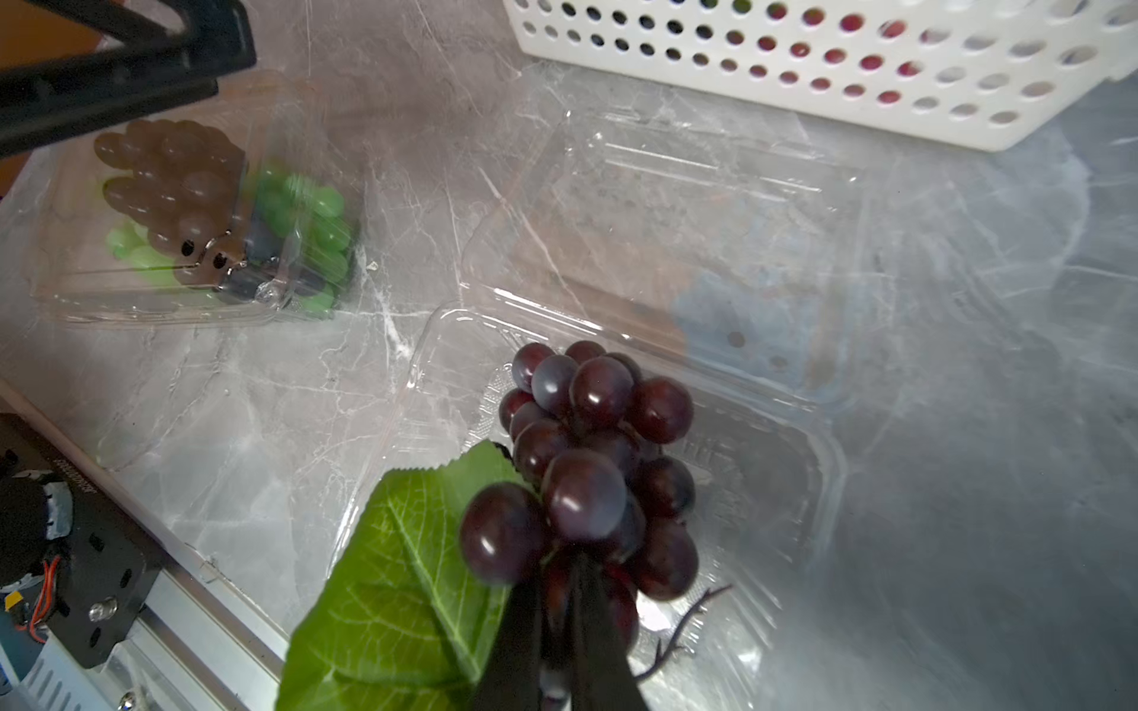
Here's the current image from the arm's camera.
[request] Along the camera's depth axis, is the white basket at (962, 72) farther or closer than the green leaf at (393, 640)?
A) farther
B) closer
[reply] A
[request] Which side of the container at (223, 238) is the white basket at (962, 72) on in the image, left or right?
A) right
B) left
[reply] A
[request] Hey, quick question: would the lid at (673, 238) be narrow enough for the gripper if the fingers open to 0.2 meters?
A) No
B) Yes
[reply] B
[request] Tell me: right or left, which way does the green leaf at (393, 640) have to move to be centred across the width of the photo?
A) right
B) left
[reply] A
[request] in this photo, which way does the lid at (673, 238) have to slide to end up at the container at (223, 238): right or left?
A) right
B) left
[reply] B
